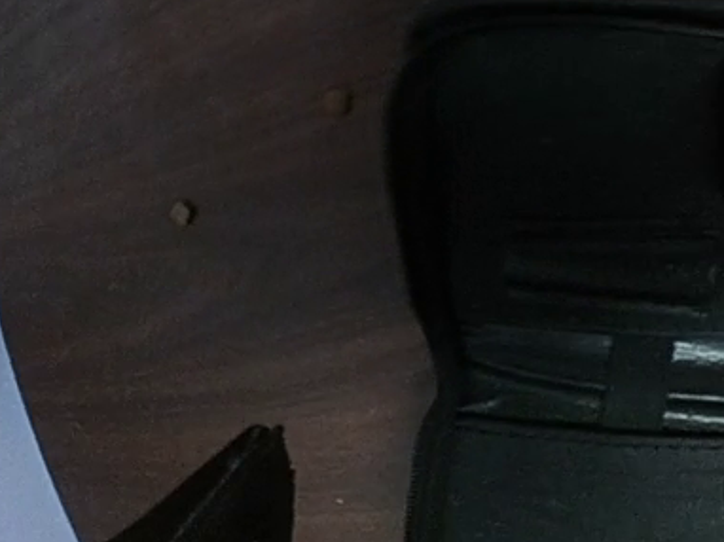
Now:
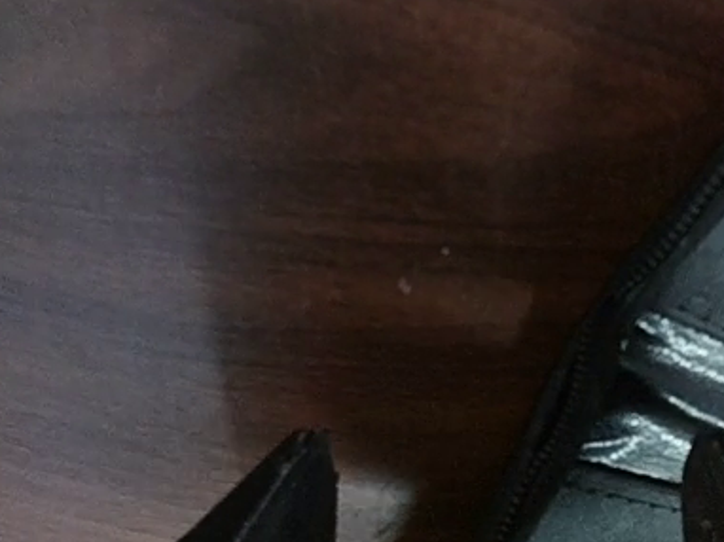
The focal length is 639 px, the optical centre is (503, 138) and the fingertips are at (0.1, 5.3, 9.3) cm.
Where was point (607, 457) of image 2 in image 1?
[481, 411]
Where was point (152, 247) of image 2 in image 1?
[256, 356]
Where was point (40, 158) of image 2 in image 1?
[202, 332]
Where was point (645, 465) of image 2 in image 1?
[509, 411]
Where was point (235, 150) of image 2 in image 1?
[272, 302]
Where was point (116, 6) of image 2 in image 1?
[209, 259]
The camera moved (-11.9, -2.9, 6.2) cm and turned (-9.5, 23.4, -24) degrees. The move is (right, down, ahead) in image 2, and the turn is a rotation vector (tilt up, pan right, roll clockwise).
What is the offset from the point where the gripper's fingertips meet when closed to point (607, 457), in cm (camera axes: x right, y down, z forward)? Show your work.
Same point in image 1: (481, 411)
Lens distortion: large, but it mostly cancels out here
Without the rotation = (481, 411) rotated by (9.5, -23.4, 24) degrees = (114, 231)
Shift in x = 114 - 607 = -493 px
Pixels from centre = 114 - 503 = -389 px
Depth = (focal length * move right - pixels from centre * move ahead) / shift = (639 * (-11.9) - (-389) * 6.2) / (-493) = (-7604.1 - (-2411.8)) / (-493) = -5192.3 / (-493) = 10.5 cm
Right of the camera ≈ 1.9 cm
Down from the camera ≈ 5.8 cm
From the fingertips = (right, down, depth) - fingertips = (1.9, 5.8, 10.5) - (0.1, 5.3, 9.3) = (1.8, 0.5, 1.2) cm
Between the fingers? maybe
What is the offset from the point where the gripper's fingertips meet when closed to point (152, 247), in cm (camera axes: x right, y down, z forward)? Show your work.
Same point in image 1: (256, 356)
Lens distortion: too large to triangulate
Depth by eye ≈ 9.2 cm
Right of the camera ≈ -5.7 cm
Down from the camera ≈ 1.8 cm
From the fingertips = (right, down, depth) - fingertips = (-5.7, 1.8, 9.2) - (0.1, 5.3, 9.3) = (-5.8, -3.5, -0.1) cm
Between the fingers? no
